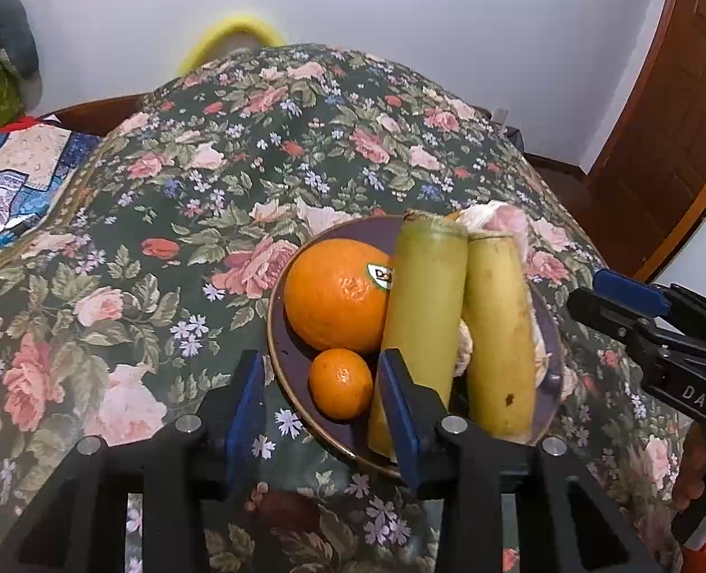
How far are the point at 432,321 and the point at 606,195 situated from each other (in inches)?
89.43

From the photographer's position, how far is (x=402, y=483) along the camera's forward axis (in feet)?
0.509

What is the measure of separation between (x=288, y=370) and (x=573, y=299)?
0.158 meters

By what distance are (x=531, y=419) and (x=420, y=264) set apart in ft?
0.325

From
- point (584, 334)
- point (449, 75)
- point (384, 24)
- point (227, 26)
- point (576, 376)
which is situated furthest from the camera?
point (449, 75)

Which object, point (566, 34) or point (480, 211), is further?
point (566, 34)

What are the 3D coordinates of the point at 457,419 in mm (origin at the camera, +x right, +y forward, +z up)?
(27, 81, -34)

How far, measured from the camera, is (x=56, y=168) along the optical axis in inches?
19.37

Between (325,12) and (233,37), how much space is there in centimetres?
35.6

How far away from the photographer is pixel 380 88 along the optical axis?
1.459 ft

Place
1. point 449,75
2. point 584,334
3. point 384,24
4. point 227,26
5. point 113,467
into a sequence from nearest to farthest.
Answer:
point 113,467 < point 584,334 < point 227,26 < point 384,24 < point 449,75

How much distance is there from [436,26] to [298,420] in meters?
1.515

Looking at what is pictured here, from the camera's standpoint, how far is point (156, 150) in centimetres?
33.3

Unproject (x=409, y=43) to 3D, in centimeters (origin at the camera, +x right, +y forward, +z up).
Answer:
(25.6, 115.1, 99.0)

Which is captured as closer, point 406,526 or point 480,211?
point 406,526

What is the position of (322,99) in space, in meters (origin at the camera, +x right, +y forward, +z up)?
(-0.035, 0.387, 0.234)

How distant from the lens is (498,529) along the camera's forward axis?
0.154 ft

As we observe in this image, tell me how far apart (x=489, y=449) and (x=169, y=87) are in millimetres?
671

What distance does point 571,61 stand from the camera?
1.251m

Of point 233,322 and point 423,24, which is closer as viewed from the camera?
point 233,322

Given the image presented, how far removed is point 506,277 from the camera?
153 millimetres

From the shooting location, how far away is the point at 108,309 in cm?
16.2

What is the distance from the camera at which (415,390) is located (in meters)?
0.096
